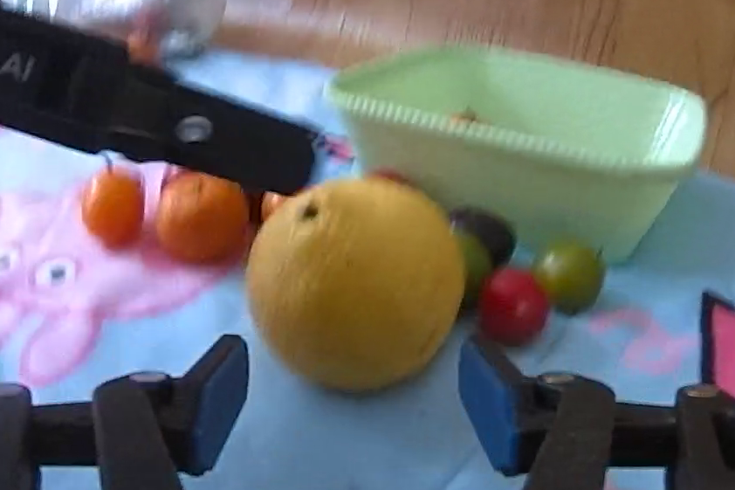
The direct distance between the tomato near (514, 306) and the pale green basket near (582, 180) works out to 6.1 cm.
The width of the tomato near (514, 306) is 2.3 cm.
